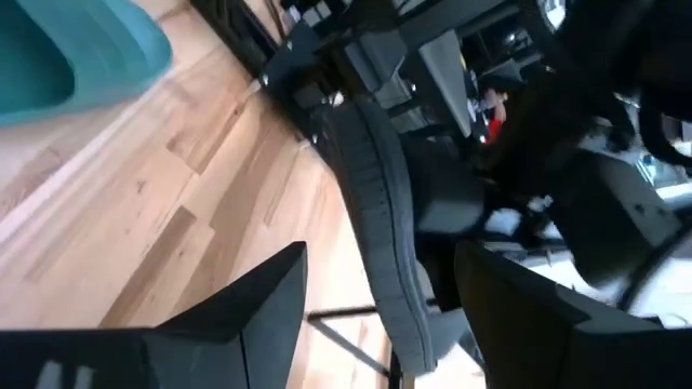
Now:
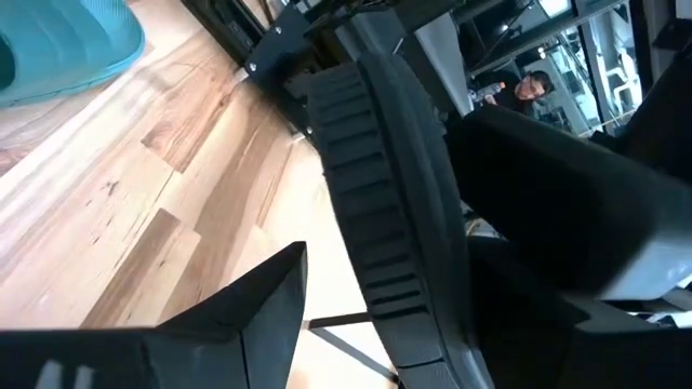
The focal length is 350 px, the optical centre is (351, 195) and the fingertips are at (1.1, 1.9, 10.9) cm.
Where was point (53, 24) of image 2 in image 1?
[104, 48]
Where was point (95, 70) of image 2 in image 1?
[132, 84]
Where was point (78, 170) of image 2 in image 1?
[113, 170]
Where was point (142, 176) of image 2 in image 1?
[166, 177]
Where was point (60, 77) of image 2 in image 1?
[105, 90]
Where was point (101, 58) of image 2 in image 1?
[137, 74]
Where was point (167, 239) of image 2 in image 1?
[185, 233]
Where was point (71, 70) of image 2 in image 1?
[114, 85]
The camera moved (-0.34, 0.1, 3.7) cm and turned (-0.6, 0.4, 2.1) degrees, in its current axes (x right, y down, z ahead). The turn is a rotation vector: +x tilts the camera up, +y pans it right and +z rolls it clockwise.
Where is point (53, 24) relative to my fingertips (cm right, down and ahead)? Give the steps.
Match in image 1: (104, 48)
Lens distortion: small
Without the rotation = (104, 48) rotated by (0.6, -0.4, -2.1) degrees = (94, 52)
Disparity in x = 94 - 53 = 41 px
Pixels from centre = 94 - 351 = -257 px
Depth = (focal length * move right - pixels from centre * move ahead) / disparity = (350 * (-0.34) - (-257) * 3.7) / 41 = (-119 - (-950.9)) / 41 = 831.9 / 41 = 20.3 cm
Right of the camera ≈ -17.5 cm
Down from the camera ≈ -10.1 cm
From the fingertips = (right, down, depth) - fingertips = (-17.5, -10.1, 20.3) - (1.1, 1.9, 10.9) = (-18.6, -12.0, 9.4) cm
Would closing now pinch that exact spot? no
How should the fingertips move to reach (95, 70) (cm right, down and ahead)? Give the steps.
Match in image 1: (132, 84)
Lens distortion: small
Without the rotation = (132, 84) rotated by (0.6, -0.4, -2.1) degrees = (124, 88)
Disparity in x = 124 - 95 = 29 px
Pixels from centre = 124 - 351 = -227 px
Depth = (focal length * move right - pixels from centre * move ahead) / disparity = (350 * (-0.34) - (-227) * 3.7) / 29 = (-119 - (-839.9)) / 29 = 720.9 / 29 = 24.9 cm
Right of the camera ≈ -18.5 cm
Down from the camera ≈ -9.0 cm
From the fingertips = (right, down, depth) - fingertips = (-18.5, -9.0, 24.9) - (1.1, 1.9, 10.9) = (-19.6, -10.9, 14.0) cm
Would closing now pinch that exact spot? no
